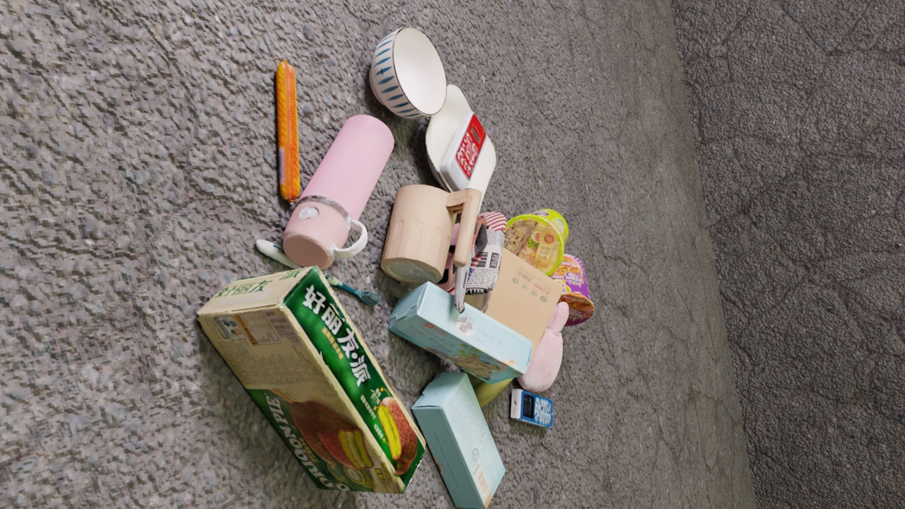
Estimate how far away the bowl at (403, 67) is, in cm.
85.4
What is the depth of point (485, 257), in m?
0.90
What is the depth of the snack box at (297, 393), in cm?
62.1
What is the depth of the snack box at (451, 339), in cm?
82.5
